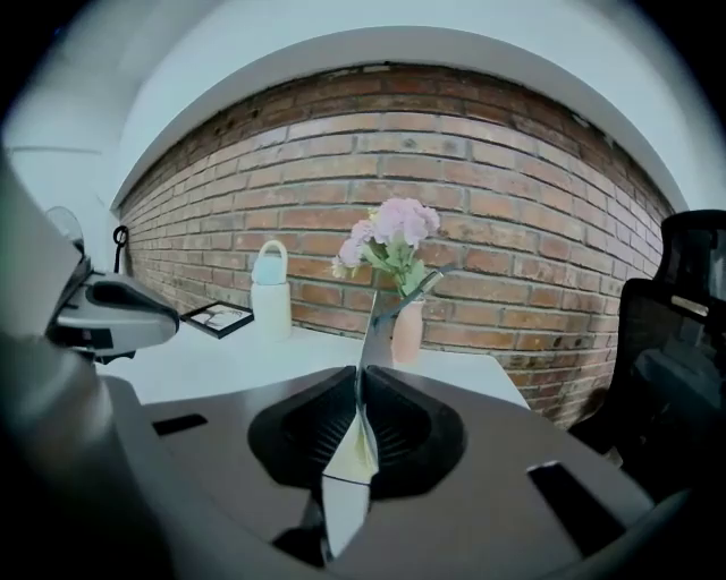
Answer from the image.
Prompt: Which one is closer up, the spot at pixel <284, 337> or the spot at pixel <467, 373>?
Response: The spot at pixel <467, 373>, by the look of it.

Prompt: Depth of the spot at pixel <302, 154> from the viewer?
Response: About 34.2 centimeters from the camera.

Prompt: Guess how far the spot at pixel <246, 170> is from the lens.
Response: Somewhere near 37.7 centimeters.

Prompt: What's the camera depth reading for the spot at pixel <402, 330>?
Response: 32.0 centimeters or so.

